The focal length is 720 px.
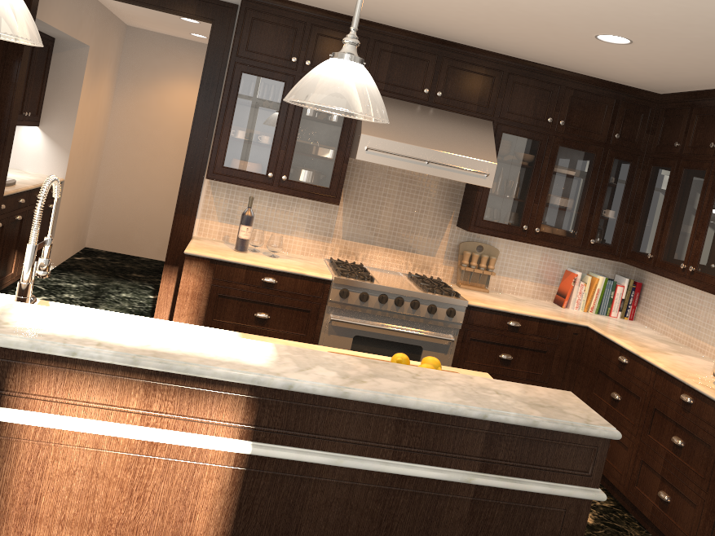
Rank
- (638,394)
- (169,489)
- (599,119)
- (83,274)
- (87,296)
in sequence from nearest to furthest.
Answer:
(169,489) → (638,394) → (599,119) → (87,296) → (83,274)

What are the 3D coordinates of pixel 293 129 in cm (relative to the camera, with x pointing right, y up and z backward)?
(-43, 93, -475)

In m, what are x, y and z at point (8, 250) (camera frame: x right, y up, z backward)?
(-2.71, 0.14, -5.68)

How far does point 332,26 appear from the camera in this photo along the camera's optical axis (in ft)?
15.3

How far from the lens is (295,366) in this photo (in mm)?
2018

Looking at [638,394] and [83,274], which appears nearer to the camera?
[638,394]

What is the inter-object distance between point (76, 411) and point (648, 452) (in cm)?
331

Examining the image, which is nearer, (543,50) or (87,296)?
(543,50)

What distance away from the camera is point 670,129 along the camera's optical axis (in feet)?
16.1

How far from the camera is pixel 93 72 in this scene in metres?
6.95

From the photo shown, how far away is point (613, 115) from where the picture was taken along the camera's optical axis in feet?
16.5

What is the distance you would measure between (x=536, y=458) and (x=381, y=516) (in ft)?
1.52

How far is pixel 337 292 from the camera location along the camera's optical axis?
4629mm

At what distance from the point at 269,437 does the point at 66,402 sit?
51 centimetres

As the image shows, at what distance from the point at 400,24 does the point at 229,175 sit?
150 centimetres

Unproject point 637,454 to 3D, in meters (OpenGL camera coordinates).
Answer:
(1.61, -1.07, -4.21)

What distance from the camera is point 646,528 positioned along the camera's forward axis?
162 inches

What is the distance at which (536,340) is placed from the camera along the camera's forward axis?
494 centimetres

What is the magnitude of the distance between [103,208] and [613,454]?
245 inches

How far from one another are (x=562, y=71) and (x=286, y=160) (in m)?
2.03

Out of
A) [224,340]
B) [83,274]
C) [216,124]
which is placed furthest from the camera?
[83,274]

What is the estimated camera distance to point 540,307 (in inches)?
204

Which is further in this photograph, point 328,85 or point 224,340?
point 224,340
